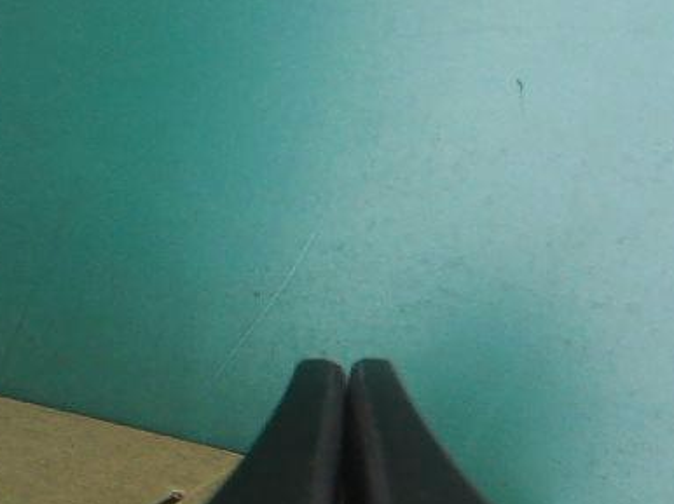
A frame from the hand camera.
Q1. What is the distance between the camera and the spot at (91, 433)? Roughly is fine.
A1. The camera is 295 millimeters from the spot at (91, 433).

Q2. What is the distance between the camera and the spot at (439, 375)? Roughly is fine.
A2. The camera is 294 millimeters from the spot at (439, 375).

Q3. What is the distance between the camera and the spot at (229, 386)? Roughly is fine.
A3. The camera is 306 millimeters from the spot at (229, 386).

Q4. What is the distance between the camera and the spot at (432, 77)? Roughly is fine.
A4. The camera is 296 millimeters from the spot at (432, 77).

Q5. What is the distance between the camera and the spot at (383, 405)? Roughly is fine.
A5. The camera is 105 millimeters from the spot at (383, 405).

